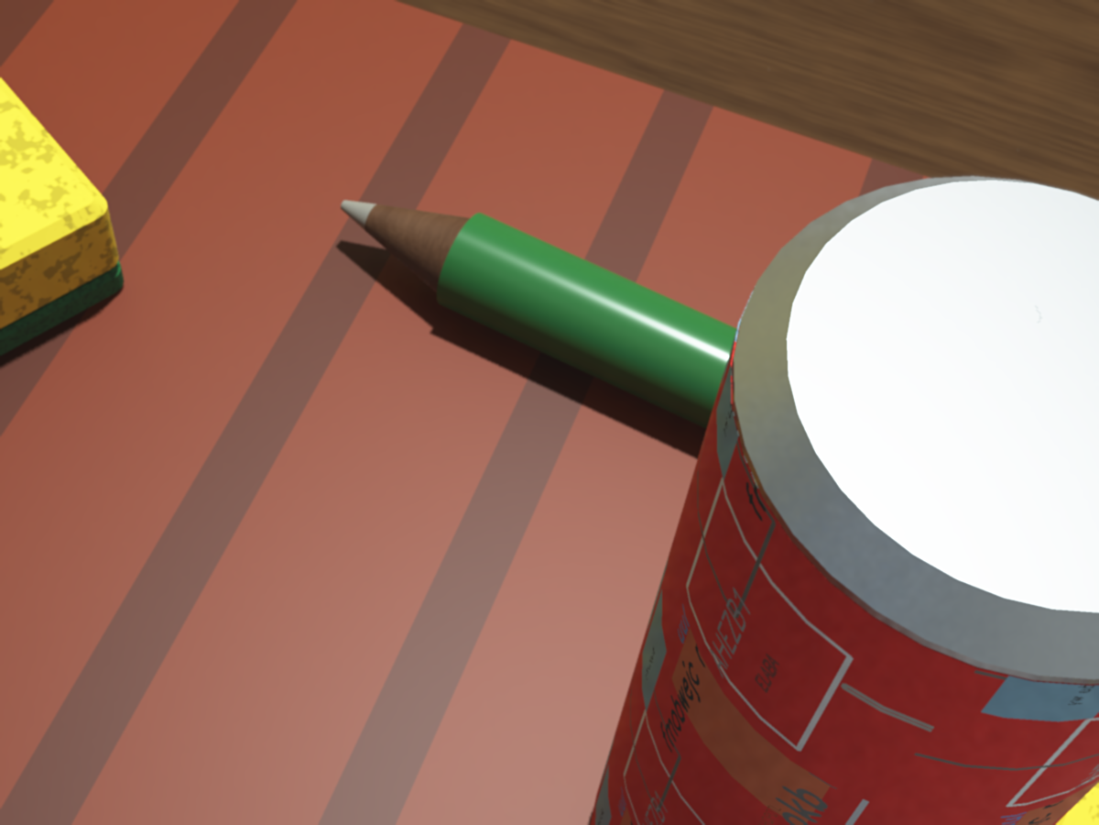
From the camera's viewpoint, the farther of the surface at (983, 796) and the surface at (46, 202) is the surface at (46, 202).
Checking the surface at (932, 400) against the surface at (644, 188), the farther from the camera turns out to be the surface at (644, 188).
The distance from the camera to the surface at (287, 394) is 29.4cm.
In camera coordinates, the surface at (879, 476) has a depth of 13.5cm.
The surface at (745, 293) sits 31.5cm from the camera.
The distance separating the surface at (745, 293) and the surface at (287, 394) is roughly 9.0cm.
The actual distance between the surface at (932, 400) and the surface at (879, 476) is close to 1.0cm.
